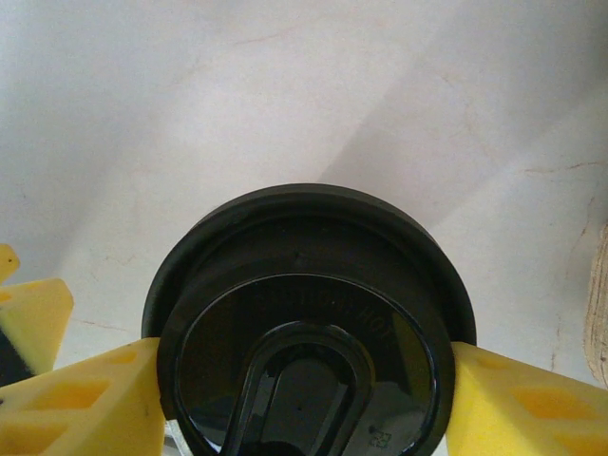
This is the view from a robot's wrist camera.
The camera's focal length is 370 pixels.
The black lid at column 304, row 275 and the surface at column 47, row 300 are 12.4 centimeters apart.
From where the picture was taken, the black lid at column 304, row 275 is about 7.9 centimeters away.
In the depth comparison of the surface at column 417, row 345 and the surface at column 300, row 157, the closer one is the surface at column 417, row 345.
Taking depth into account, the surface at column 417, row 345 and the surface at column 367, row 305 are 1.5 centimeters apart.
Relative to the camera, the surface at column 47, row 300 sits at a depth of 14.8 centimeters.
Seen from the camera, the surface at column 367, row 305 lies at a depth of 8.1 centimeters.
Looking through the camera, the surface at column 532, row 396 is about 6.9 centimeters away.
